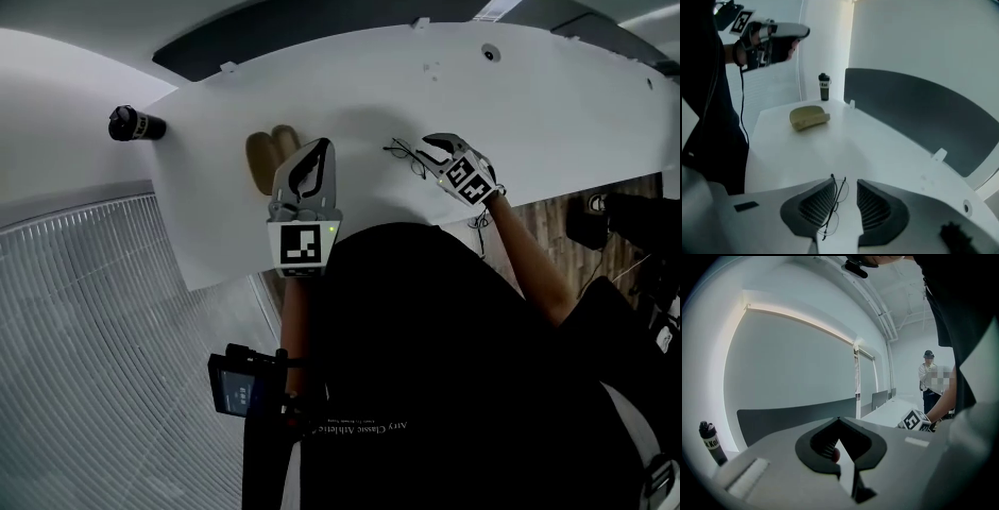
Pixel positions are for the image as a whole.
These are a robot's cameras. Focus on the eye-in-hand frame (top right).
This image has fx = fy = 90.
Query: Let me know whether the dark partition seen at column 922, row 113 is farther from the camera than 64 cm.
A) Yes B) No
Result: B
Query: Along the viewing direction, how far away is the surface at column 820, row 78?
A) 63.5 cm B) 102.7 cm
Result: A
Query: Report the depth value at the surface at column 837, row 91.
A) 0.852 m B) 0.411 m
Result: A
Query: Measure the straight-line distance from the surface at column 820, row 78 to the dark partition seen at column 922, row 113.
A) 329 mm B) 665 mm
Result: B
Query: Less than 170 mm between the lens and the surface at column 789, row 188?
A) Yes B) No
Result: A
